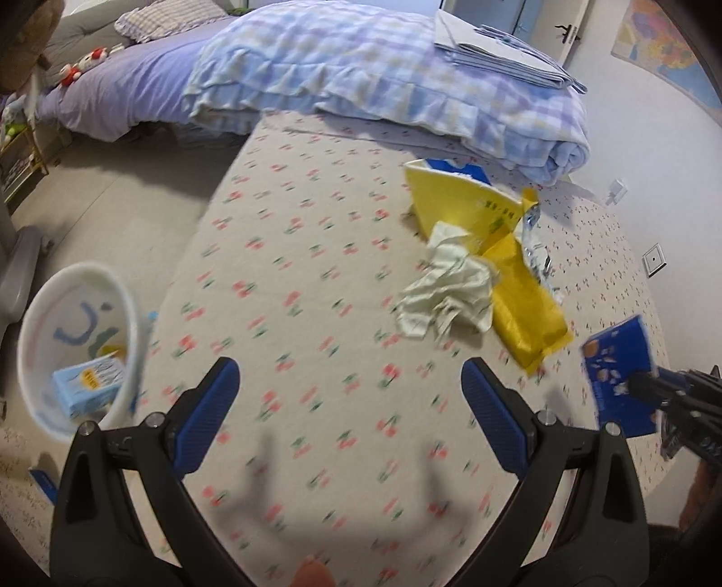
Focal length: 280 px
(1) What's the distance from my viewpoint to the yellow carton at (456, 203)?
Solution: ~22.6 cm
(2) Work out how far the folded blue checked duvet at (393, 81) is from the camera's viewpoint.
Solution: ~29.1 cm
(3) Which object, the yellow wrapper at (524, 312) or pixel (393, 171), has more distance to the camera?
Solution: pixel (393, 171)
